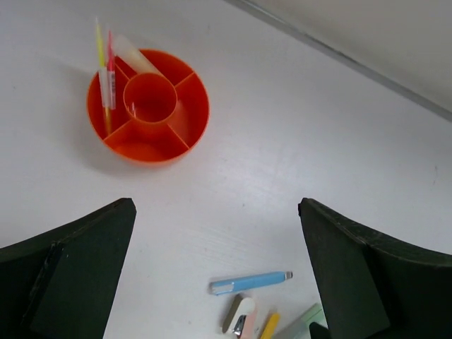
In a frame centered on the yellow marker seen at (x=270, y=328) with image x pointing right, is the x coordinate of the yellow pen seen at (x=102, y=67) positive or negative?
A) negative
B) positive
A
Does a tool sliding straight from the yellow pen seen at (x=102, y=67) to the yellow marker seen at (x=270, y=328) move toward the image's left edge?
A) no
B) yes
A
